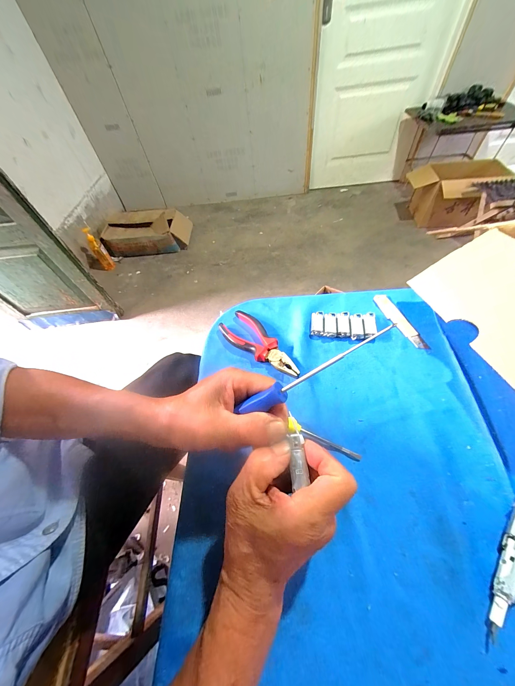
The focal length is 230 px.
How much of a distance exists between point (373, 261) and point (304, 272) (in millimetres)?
398

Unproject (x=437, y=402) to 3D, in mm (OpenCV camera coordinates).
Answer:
(235, 77, 303)

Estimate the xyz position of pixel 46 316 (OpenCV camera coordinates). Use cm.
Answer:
(-112.5, -13.9, 124.0)

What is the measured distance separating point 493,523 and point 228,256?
1.637m

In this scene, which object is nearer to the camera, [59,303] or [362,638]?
[362,638]

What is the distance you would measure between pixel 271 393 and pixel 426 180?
191.3 cm

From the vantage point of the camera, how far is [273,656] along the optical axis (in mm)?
198

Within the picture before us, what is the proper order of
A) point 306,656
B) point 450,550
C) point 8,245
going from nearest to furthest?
point 306,656 < point 450,550 < point 8,245

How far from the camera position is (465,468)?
0.258 meters

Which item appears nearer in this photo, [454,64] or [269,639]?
[269,639]

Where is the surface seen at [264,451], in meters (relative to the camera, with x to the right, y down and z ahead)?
(0.006, 0.092, 0.196)

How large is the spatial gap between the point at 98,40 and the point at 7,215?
125.6cm

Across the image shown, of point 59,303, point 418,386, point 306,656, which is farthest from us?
point 59,303

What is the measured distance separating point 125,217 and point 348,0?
5.662 feet

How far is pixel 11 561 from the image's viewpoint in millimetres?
230

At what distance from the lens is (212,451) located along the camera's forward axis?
284 mm

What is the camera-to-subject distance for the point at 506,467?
0.847ft

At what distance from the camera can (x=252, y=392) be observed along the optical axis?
22.2 centimetres

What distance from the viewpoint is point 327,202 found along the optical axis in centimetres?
174.8

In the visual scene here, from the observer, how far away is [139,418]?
0.230 meters

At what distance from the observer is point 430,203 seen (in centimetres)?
140.8

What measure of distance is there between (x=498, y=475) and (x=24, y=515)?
1.716 ft
